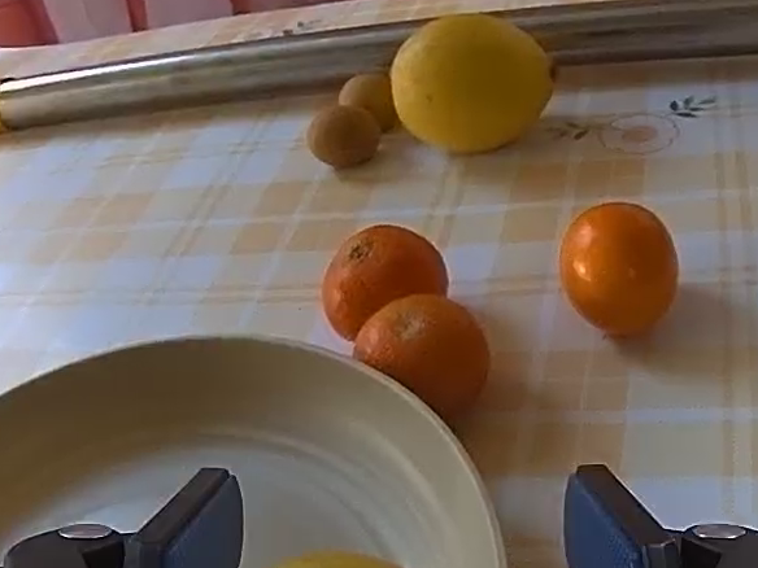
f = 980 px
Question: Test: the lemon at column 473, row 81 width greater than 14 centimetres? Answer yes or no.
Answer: no

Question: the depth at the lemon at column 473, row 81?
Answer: 36.0 centimetres

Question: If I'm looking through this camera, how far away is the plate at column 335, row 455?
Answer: 25.9 centimetres

